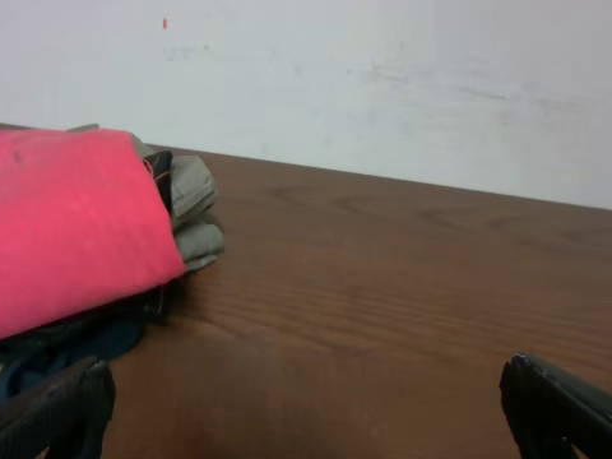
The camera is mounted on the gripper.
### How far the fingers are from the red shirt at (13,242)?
Approx. 18.3 cm.

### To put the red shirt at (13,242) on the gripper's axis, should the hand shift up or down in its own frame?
Down.

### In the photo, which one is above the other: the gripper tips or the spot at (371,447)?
The gripper tips.

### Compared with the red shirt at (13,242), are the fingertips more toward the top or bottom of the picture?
Bottom.

